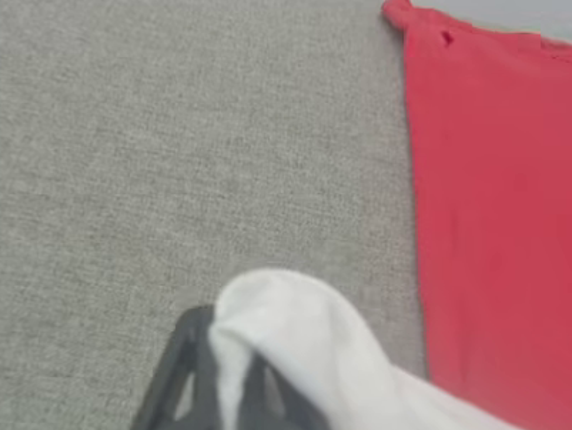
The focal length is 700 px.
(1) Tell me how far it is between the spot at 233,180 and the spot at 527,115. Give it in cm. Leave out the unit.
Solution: 14
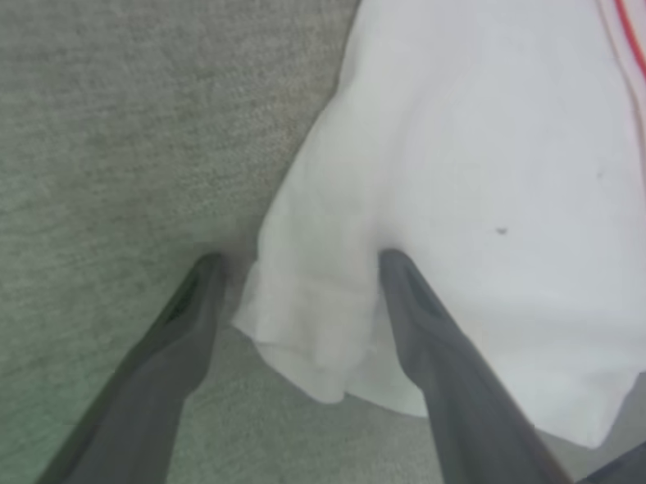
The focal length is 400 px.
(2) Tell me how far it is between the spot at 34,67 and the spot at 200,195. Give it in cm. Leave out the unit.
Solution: 4
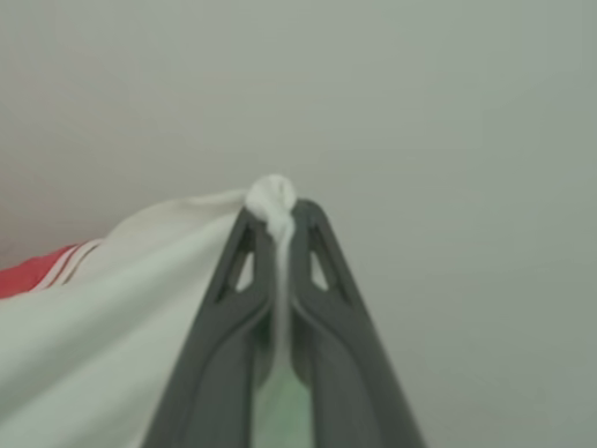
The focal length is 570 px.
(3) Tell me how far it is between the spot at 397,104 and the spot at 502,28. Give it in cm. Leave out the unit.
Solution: 6
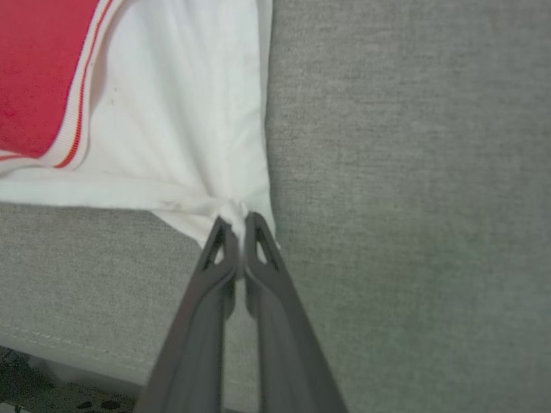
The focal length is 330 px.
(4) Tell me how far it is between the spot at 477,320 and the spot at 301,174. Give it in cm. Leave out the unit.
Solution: 8
